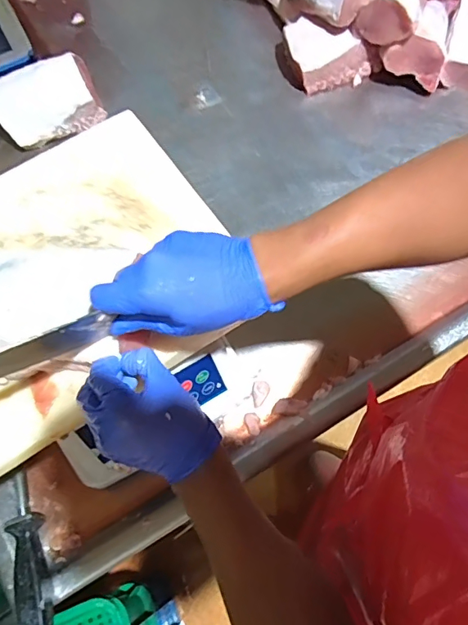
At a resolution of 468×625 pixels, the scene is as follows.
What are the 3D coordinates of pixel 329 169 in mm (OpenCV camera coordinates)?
(158, -231, 778)

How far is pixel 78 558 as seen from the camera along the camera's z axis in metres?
0.530

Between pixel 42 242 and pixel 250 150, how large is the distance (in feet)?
1.334

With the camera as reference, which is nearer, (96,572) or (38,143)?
(96,572)

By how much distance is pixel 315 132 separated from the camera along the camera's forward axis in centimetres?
80.3

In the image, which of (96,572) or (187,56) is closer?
(96,572)

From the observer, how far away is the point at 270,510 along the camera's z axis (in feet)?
4.263

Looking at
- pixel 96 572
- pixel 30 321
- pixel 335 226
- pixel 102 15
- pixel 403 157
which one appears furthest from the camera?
pixel 102 15

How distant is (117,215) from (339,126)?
476 mm

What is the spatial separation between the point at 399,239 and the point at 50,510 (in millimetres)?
508

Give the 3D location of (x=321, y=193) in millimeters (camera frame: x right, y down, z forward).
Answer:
(142, -189, 763)

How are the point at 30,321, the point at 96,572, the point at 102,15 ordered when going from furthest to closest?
the point at 102,15 → the point at 96,572 → the point at 30,321

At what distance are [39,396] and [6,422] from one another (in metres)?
0.041

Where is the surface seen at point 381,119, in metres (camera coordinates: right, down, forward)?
(0.262, -0.336, 0.839)

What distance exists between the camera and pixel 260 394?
2.019ft

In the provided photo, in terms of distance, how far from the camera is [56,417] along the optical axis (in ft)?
1.428

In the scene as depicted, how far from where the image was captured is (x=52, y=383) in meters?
0.449

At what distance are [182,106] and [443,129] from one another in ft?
1.495

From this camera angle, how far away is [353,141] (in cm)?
80.4

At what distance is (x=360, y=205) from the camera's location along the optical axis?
0.348 meters

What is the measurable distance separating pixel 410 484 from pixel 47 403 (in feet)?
1.080

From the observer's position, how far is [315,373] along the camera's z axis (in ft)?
2.052

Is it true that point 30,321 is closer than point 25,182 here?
Yes
